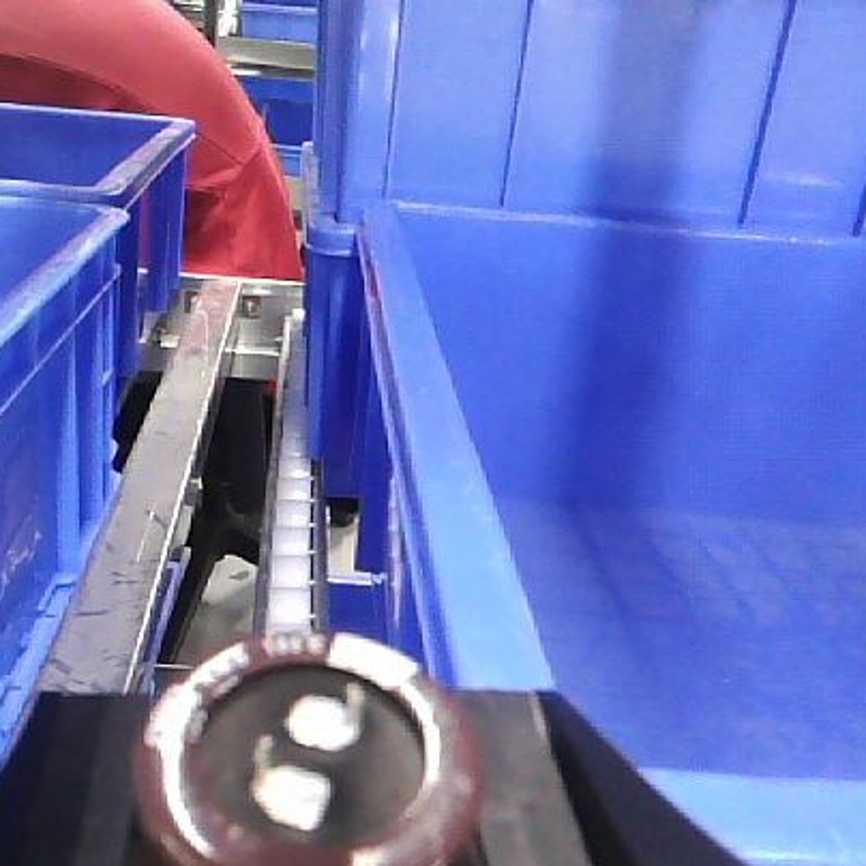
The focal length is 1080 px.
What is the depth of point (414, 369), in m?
0.323
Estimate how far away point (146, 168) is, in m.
0.719
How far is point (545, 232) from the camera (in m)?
0.569
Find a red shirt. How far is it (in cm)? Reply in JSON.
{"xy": [103, 54], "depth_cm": 117.1}
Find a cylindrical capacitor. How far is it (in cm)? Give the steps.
Pixel: (307, 783)
Endpoints: (142, 831), (472, 831)
Apparent span = 472 - 142 = 330 px
Physical span ≈ 2.5 cm
Distance from the camera = focal length · physical span / apparent span = 1080 · 2.5 / 330 = 8.2 cm
